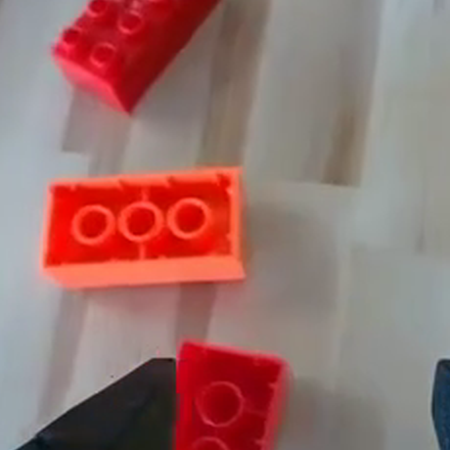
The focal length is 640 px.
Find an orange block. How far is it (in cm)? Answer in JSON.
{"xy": [143, 229], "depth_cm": 21.0}
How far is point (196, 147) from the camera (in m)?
0.234
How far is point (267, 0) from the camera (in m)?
0.250
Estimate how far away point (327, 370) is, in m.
0.201
